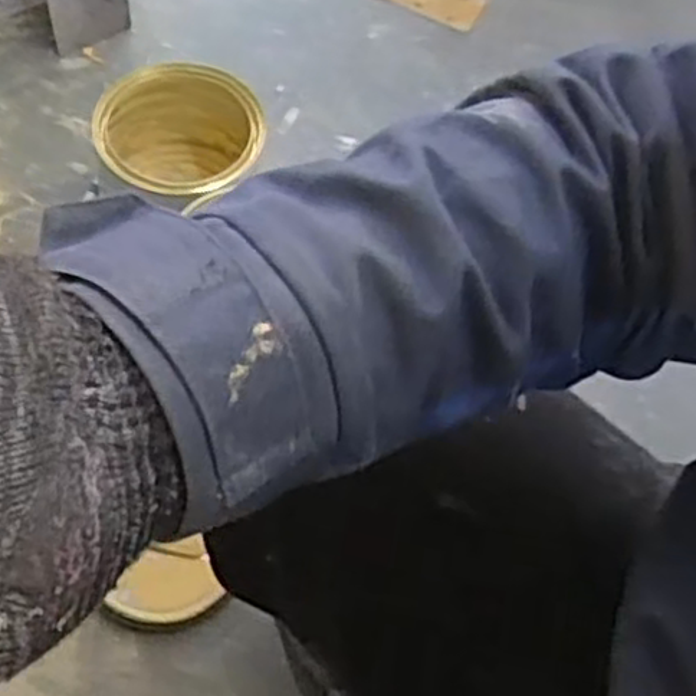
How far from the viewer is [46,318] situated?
20.0 centimetres

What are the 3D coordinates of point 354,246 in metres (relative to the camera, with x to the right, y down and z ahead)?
(0.001, -0.030, 0.269)

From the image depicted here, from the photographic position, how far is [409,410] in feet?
0.92

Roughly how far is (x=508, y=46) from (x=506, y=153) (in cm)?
92.3

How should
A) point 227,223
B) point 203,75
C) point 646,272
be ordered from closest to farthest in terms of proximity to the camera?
point 227,223 → point 646,272 → point 203,75

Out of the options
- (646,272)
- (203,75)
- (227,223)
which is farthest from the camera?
(203,75)

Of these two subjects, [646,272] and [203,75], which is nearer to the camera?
[646,272]

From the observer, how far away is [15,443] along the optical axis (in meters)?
0.18

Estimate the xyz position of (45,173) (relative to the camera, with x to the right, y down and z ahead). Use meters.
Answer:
(-0.327, -0.189, 0.957)

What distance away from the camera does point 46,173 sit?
956 millimetres

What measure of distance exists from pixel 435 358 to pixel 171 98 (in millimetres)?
729

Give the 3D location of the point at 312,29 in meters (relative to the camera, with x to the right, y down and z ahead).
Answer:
(-0.043, -0.391, 1.114)

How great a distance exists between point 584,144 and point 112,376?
0.17 metres

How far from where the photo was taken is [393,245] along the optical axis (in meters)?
0.28

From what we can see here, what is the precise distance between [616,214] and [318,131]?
0.77m

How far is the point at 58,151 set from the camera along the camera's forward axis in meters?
0.97

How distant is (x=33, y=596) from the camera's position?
182mm

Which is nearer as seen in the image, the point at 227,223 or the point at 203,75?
the point at 227,223

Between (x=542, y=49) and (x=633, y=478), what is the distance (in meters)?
0.83

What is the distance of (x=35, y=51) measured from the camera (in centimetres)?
102.9

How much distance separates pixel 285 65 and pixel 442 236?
0.86 meters

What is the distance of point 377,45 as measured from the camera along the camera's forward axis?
1.13 meters
